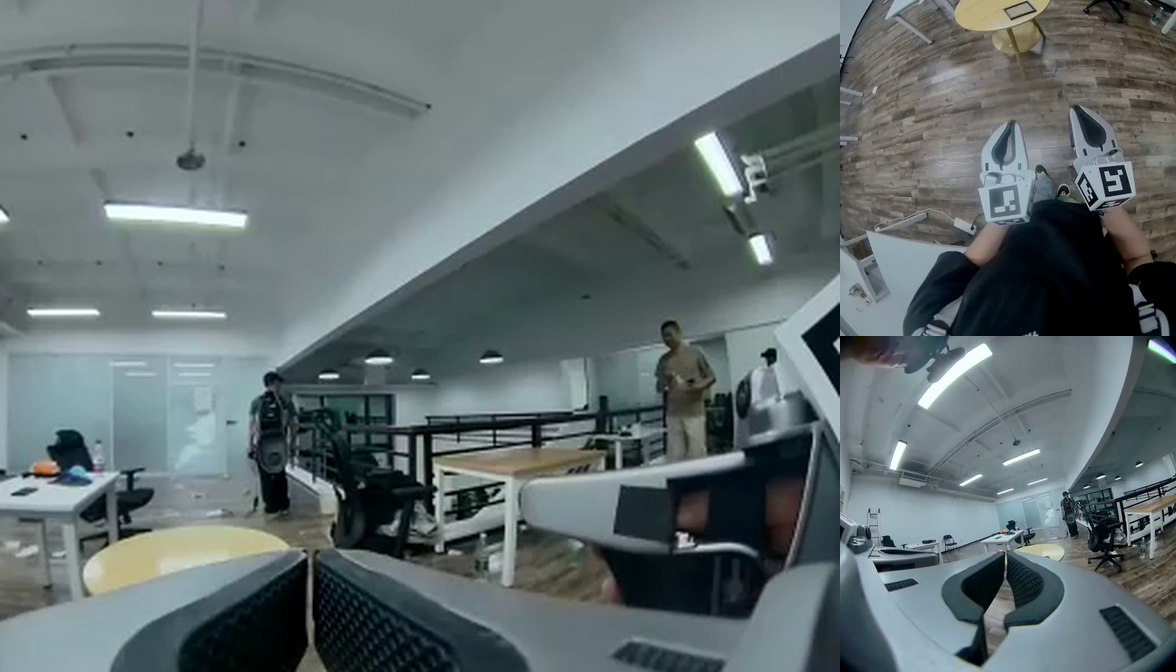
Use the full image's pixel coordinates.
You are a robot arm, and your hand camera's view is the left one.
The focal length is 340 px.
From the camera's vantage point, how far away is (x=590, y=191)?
5.911 ft

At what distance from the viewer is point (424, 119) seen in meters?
2.665

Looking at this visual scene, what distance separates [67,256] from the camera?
3495mm

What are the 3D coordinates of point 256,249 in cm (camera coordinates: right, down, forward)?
(-242.1, -140.1, 484.7)

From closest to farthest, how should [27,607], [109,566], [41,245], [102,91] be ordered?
[109,566], [27,607], [102,91], [41,245]

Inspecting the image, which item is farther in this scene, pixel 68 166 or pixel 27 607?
pixel 68 166

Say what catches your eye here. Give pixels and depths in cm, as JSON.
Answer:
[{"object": "white desk", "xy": [48, 497], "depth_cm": 79.9}]

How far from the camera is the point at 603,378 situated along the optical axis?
24.780 feet

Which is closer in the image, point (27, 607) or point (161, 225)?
point (27, 607)

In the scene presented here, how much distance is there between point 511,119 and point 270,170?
2480 millimetres

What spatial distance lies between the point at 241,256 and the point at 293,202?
5.589 ft

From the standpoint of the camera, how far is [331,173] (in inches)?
138.77

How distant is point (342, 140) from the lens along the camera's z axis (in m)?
3.086

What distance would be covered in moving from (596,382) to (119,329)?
9579mm

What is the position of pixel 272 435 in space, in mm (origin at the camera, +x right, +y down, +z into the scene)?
(-1458, 1009, 3142)

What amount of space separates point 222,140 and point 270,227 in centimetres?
170.7

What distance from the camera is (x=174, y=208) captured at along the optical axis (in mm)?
2277

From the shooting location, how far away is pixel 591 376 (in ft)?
25.468
